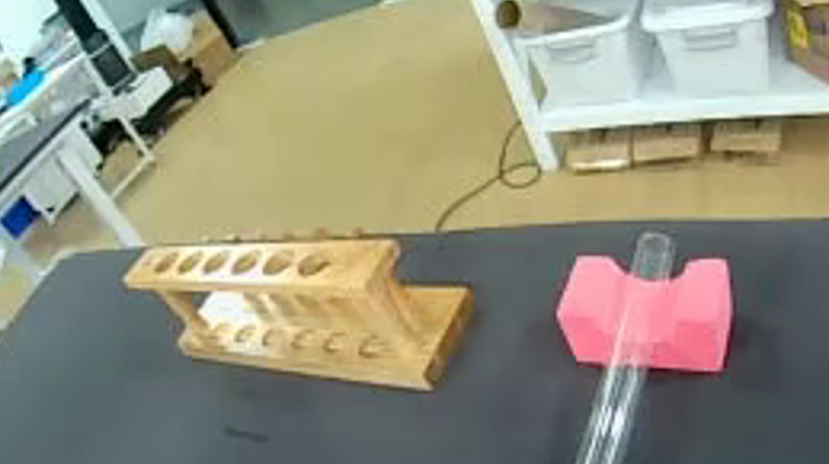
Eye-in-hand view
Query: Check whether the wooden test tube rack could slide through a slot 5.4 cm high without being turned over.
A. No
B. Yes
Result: A.
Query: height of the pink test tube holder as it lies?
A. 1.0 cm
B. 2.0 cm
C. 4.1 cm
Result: C.
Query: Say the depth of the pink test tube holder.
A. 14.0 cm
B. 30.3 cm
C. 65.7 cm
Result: B.
